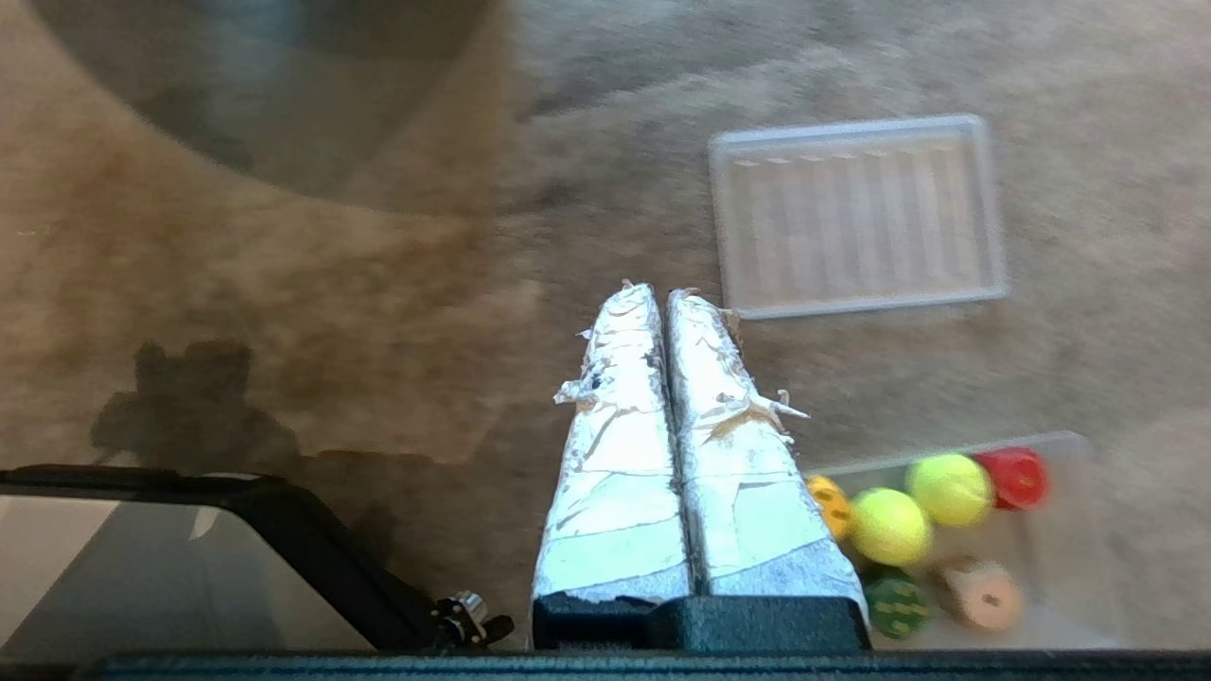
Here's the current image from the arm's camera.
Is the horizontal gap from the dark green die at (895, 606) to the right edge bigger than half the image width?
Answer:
no
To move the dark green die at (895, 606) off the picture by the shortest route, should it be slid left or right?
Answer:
right
